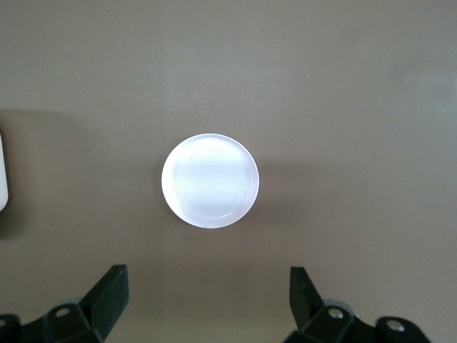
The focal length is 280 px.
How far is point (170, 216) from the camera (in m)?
0.56
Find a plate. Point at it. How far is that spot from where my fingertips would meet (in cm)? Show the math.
Where the fingertips would meet: pixel (212, 273), depth: about 16.4 cm
Plate: pixel (210, 173), depth: about 54.0 cm
Forward = object depth - fingertip depth = 54.0 - 16.4 = 37.6 cm
Right of the fingertips: about -2.8 cm
Down from the fingertips: about -5.9 cm
Distance = sqrt(forward^2 + right^2 + down^2) = sqrt(37.6^2 + (-2.8)^2 + (-5.9)^2) = 38.2 cm
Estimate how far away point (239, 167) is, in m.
0.54
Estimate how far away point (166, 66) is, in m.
0.50
